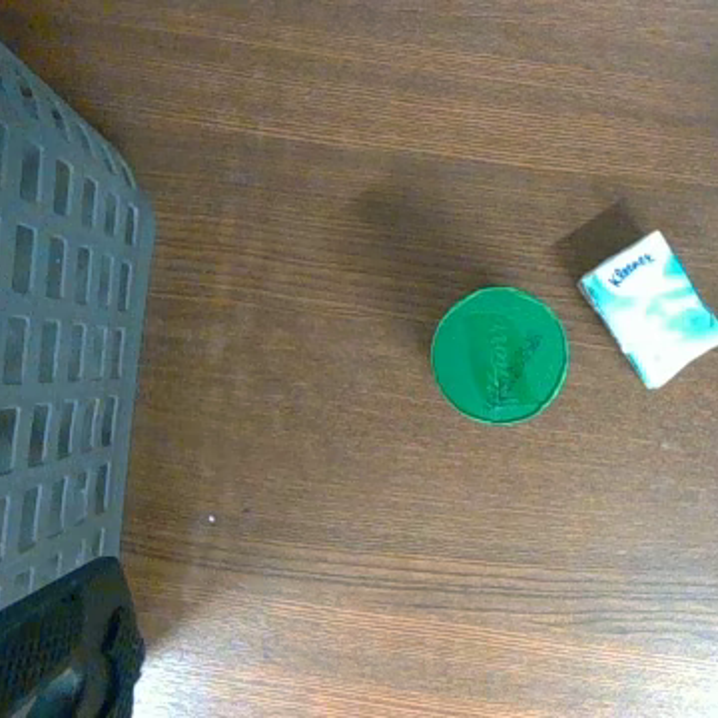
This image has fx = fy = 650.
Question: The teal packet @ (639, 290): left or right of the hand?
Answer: right

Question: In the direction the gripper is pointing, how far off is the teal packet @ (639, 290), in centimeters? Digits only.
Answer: 27.1

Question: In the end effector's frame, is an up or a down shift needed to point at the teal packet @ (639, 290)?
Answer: down

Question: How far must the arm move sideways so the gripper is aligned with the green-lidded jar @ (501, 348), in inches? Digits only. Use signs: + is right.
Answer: 0.9

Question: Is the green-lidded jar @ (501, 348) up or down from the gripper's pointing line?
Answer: down

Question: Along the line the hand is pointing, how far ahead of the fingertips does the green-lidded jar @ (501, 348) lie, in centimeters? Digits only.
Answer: 21.1

